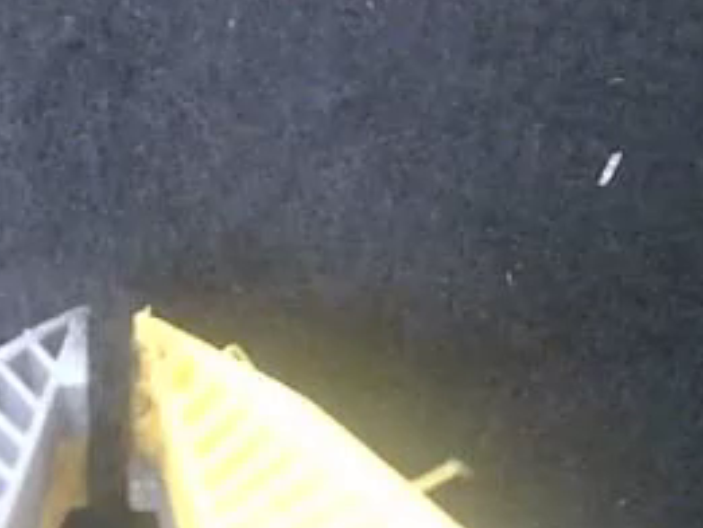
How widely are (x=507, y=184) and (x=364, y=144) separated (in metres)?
0.02

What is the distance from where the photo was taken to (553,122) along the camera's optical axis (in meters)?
0.14

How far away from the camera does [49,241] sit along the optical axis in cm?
13.7

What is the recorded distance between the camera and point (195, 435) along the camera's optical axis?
0.361 ft

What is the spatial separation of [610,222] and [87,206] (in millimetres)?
61

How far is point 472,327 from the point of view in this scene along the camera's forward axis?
144 mm

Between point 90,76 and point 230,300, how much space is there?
0.100ft

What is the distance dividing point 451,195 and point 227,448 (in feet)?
0.16

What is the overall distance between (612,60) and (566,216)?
0.76 inches

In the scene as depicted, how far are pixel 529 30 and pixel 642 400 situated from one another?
45 millimetres

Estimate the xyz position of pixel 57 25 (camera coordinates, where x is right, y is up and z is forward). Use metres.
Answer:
(-0.034, 0.027, 0.136)

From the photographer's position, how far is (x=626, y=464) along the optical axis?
0.15 m

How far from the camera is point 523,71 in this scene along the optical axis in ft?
0.47

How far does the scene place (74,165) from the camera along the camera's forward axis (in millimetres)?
137

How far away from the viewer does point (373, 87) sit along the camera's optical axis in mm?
141

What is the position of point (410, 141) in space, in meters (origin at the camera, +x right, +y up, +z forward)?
(0.007, 0.014, 0.142)

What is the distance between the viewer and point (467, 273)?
0.471 ft

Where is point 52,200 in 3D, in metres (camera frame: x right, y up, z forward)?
(-0.034, 0.007, 0.137)
